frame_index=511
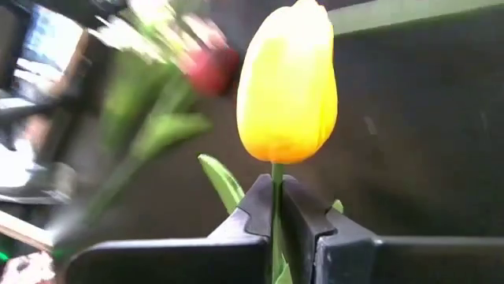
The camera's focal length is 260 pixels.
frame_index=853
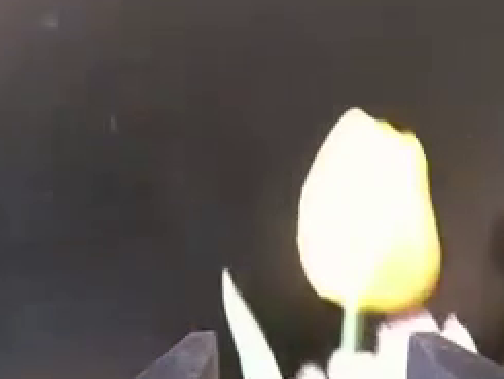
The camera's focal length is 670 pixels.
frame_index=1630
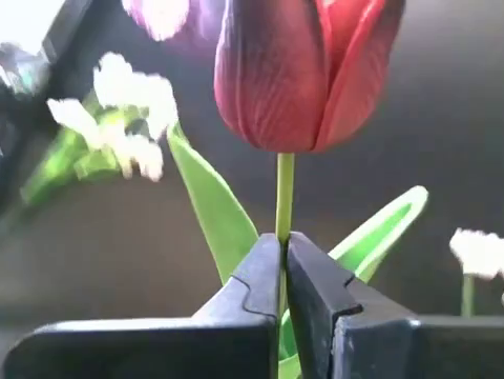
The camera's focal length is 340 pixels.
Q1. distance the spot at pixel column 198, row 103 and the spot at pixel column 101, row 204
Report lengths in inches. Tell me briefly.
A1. It comes to 6.5 in.

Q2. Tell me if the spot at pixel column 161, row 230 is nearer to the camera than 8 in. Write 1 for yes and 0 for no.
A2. 0

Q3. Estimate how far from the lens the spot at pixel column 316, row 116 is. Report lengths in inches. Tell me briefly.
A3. That's 3.3 in.

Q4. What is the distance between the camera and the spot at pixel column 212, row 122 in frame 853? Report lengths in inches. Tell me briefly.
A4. Roughly 7.8 in.

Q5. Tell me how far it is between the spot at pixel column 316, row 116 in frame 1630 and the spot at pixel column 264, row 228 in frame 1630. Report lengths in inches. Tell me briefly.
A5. It's about 8.5 in.

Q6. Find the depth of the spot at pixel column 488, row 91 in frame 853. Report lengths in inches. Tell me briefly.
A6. It's roughly 7.6 in from the lens.

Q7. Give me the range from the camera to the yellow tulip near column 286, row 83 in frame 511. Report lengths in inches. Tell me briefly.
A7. Close to 2.9 in.

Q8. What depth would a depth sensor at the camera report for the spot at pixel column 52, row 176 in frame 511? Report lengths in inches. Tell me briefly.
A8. It's roughly 15.8 in from the lens.

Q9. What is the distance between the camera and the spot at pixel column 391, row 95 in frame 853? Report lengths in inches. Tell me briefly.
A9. The spot at pixel column 391, row 95 in frame 853 sits about 7.7 in away.

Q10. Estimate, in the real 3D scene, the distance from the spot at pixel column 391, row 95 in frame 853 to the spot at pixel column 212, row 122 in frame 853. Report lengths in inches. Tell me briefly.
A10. ~2.1 in

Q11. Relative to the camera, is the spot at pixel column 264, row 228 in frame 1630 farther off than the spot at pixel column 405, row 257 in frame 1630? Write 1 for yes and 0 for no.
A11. 1

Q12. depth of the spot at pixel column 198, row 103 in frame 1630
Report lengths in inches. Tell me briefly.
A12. It's about 14.2 in away.

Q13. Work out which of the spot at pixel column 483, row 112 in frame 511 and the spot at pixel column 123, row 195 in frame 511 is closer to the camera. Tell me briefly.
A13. It looks like the spot at pixel column 483, row 112 in frame 511 is nearer.

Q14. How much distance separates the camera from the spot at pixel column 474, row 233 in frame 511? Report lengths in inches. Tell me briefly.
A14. Estimated at 5.0 in.

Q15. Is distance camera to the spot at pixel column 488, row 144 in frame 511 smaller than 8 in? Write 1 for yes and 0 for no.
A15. 1

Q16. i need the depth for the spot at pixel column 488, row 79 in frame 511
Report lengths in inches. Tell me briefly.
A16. It's 5.2 in away.

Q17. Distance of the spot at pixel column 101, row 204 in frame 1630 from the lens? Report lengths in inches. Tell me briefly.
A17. Around 15.6 in.

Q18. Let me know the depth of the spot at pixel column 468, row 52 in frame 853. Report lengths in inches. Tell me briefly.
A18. It's about 7.7 in away.

